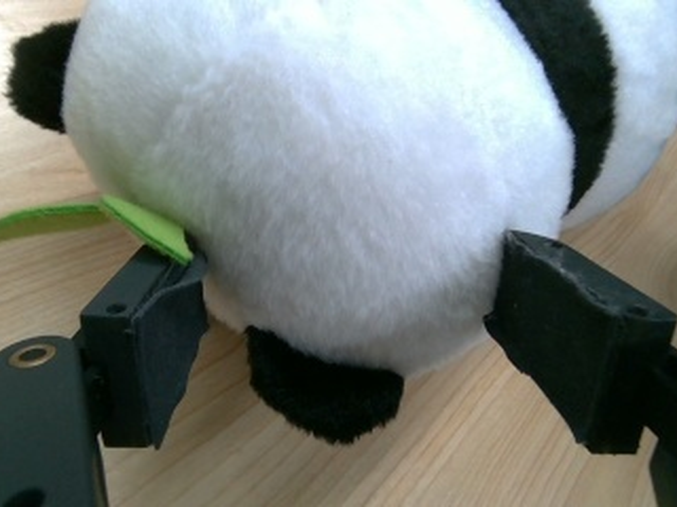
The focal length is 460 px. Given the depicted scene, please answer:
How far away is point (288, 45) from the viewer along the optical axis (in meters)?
0.094

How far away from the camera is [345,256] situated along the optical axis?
0.329ft

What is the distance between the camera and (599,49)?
4.79 inches

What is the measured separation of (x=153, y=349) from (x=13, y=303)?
9.6 cm

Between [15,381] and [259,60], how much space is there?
0.073 metres

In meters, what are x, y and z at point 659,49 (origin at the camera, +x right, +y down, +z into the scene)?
(0.088, -0.057, 0.134)

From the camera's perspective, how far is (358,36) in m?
0.098

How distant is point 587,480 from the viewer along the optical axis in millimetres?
185

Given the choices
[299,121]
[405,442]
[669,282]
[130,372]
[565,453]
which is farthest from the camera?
[669,282]

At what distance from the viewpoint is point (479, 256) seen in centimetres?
9.6

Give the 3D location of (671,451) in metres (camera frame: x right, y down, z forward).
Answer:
(0.048, 0.028, 0.069)

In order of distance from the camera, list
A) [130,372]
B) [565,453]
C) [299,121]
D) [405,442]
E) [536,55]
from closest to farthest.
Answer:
[130,372], [299,121], [536,55], [405,442], [565,453]

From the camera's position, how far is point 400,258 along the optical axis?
0.103 m

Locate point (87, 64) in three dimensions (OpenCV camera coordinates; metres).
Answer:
(-0.057, -0.043, 0.099)

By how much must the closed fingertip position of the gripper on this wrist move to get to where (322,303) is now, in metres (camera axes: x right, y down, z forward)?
(-0.005, 0.009, -0.008)

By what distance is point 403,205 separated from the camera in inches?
3.93

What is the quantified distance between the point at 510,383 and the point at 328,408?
119mm

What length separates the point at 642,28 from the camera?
12.8 centimetres

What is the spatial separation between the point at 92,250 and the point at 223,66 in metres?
0.095

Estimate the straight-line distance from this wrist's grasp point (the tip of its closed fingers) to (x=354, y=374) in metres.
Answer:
0.028

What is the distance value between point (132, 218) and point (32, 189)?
103mm

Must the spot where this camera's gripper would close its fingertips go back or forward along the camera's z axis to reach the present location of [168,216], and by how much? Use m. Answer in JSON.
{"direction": "back", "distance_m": 0.022}

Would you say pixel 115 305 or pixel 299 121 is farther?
pixel 299 121

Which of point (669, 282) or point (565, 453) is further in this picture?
point (669, 282)

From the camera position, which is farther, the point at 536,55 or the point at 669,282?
the point at 669,282

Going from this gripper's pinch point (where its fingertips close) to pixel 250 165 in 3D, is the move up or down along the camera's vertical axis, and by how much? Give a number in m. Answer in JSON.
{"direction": "up", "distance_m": 0.021}
